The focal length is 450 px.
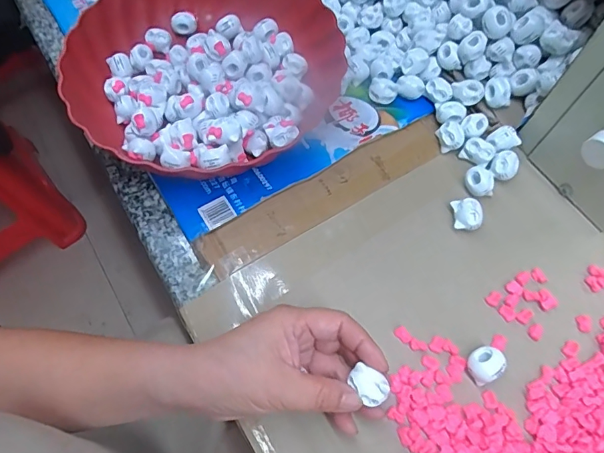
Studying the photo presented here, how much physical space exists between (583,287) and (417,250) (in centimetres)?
12.7

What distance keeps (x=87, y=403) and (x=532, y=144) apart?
0.409m

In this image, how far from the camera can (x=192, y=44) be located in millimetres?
437

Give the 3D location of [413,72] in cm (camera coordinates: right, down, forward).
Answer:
(10.4, -14.4, 43.4)

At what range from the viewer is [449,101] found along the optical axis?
0.427 m

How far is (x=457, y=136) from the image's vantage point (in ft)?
1.341

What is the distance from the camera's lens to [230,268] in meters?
0.360

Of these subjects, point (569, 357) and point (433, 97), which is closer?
point (569, 357)

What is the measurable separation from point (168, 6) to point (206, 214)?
228 millimetres

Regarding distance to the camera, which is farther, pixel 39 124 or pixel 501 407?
pixel 39 124

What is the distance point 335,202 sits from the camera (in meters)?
0.392

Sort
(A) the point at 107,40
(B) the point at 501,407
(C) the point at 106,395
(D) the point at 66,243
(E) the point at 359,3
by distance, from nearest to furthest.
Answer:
(C) the point at 106,395 < (B) the point at 501,407 < (A) the point at 107,40 < (E) the point at 359,3 < (D) the point at 66,243

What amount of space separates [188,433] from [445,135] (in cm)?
37.4

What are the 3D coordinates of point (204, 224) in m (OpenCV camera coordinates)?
(-0.081, -0.002, 0.371)

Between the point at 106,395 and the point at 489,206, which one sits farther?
the point at 489,206

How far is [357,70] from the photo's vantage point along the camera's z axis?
441 millimetres

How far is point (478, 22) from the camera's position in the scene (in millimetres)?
420

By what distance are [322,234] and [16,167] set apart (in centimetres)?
104.3

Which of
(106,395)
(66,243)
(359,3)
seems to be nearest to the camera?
(106,395)

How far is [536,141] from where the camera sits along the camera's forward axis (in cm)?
40.8

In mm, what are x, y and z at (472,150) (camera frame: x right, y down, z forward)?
(148, -66, 410)

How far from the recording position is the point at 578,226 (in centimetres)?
39.6

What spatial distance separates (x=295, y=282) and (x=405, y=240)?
98mm
